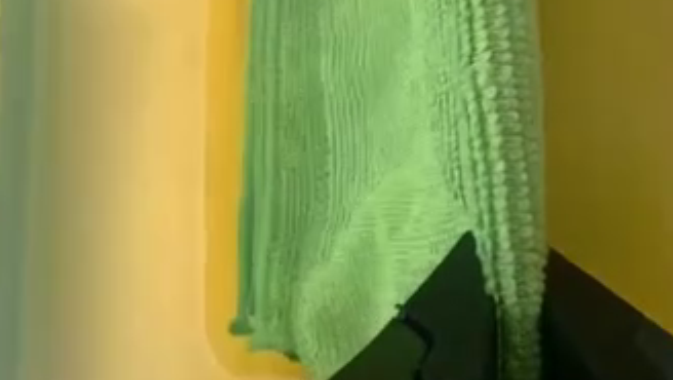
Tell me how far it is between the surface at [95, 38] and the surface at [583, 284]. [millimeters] Around 210 millimeters.
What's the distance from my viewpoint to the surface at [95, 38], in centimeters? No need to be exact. Close to 24 centimeters.
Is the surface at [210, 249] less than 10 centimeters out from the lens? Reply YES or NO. NO
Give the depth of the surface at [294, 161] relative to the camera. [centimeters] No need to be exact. It's about 19 centimeters away.
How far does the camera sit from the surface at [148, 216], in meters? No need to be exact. 0.23 meters from the camera.
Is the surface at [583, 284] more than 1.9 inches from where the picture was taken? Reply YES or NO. YES
